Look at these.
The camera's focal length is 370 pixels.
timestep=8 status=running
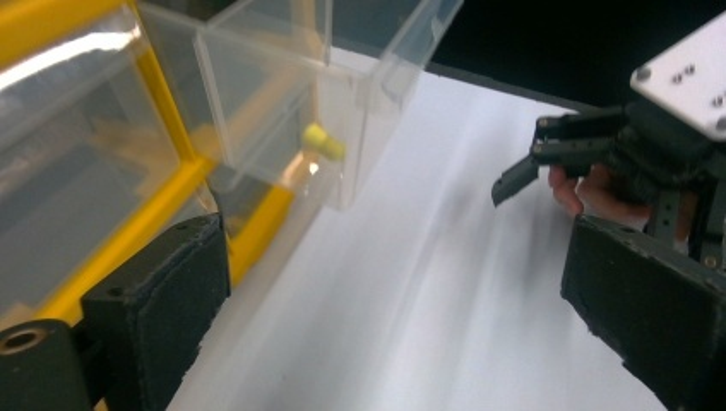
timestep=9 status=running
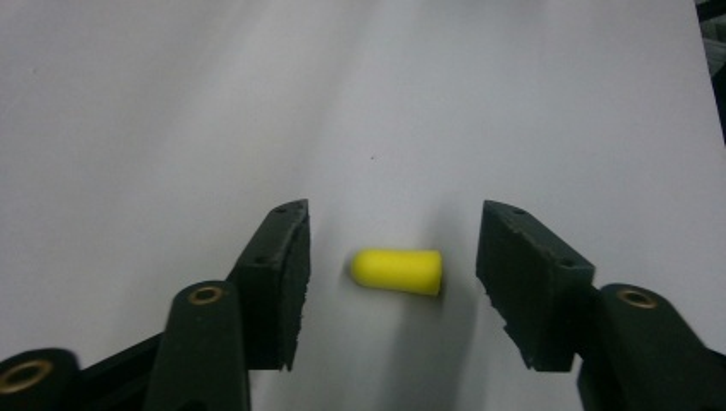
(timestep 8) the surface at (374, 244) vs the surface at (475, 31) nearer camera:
surface at (374, 244)
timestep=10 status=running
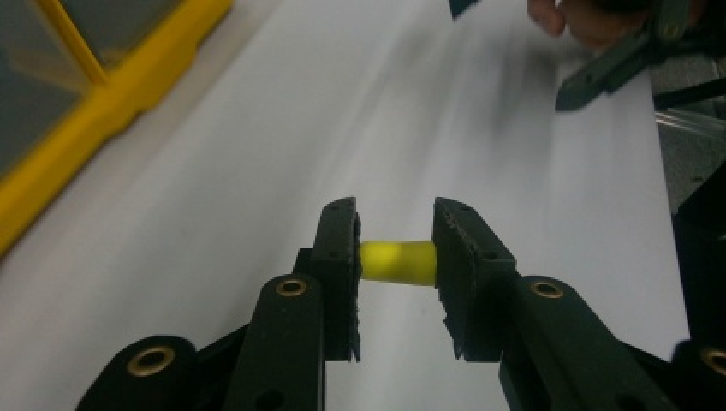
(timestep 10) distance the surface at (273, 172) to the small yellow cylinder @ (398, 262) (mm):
141
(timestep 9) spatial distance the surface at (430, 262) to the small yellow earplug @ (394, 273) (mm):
10
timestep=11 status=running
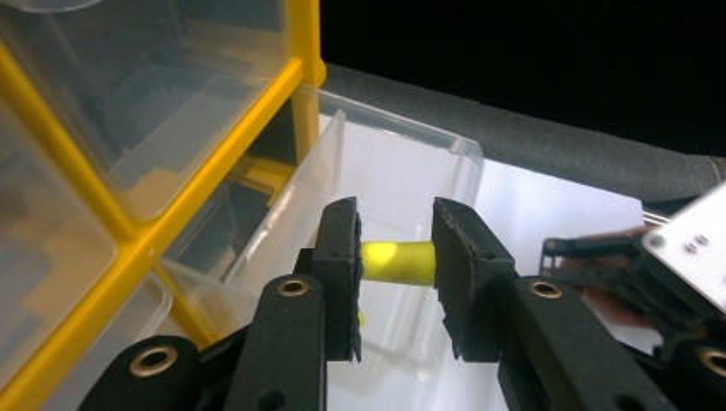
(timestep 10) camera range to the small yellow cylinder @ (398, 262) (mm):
88
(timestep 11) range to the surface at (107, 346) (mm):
126
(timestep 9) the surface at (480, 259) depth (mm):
99
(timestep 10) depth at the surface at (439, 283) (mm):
91
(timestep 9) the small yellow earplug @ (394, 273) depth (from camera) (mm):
101
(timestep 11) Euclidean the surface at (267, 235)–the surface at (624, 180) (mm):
1556
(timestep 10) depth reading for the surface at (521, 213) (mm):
212
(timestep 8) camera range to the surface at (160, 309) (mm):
65
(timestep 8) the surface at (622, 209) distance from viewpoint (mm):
280
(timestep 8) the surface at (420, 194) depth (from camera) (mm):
351
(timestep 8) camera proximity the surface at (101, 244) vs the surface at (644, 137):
surface at (101, 244)
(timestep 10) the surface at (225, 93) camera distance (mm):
240
